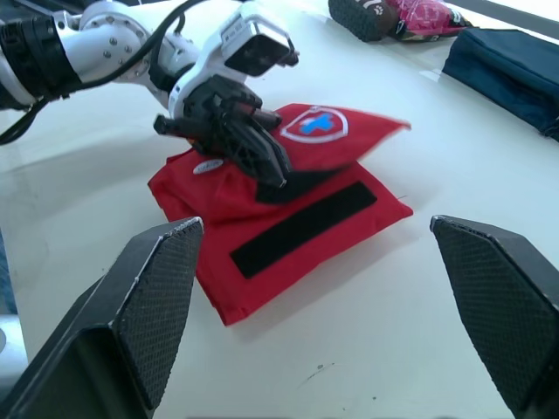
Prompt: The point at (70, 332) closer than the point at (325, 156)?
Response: yes

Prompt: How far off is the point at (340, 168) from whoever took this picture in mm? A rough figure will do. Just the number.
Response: 266

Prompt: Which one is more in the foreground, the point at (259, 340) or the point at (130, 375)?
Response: point at (130, 375)

